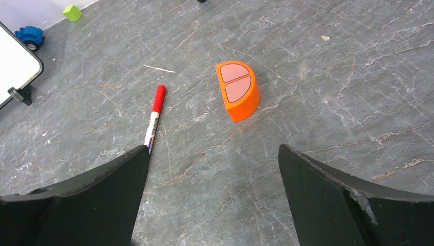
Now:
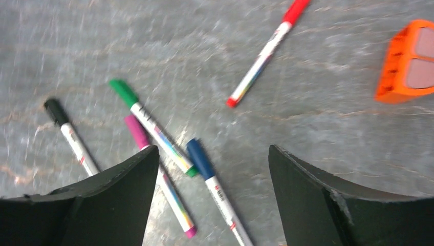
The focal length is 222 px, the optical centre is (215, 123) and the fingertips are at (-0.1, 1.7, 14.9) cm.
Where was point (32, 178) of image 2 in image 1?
out of view
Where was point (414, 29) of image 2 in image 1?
[218, 70]
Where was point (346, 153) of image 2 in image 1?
[237, 172]
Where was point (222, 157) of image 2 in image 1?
[148, 237]
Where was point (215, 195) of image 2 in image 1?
out of view
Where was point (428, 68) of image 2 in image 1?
[235, 85]
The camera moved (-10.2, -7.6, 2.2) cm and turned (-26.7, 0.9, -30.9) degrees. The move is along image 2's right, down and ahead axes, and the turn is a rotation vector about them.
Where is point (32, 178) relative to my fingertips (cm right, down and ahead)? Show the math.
Same point in image 1: out of view, so can't triangulate
Depth ~ 25.9 cm
Right of the camera ~ -21.7 cm
Down from the camera ~ 6.5 cm
From the fingertips = (right, down, depth) - fingertips = (-21.7, 6.5, 25.9) - (-0.1, 1.7, 14.9) = (-21.6, 4.8, 11.0) cm
Between the fingers? no
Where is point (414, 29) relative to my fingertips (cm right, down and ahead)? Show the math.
Same point in image 1: (218, 70)
Lens distortion: small
With the camera's turn undone = (218, 70) rotated by (26.7, -0.9, 30.9) degrees = (281, -46)
Parallax in x = 281 - 414 = -133 px
Pixels from centre = 281 - 215 = 66 px
Depth = (focal length * move right - pixels from centre * move ahead) / parallax = (222 * (-10.2) - 66 * 2.2) / (-133) = (-2264.4 - 145.2) / (-133) = -2409.6 / (-133) = 18.1 cm
Right of the camera ~ 16.4 cm
Down from the camera ~ -7.7 cm
From the fingertips = (right, down, depth) - fingertips = (16.4, -7.7, 18.1) - (-0.1, 1.7, 14.9) = (16.5, -9.4, 3.2) cm
Between the fingers? no
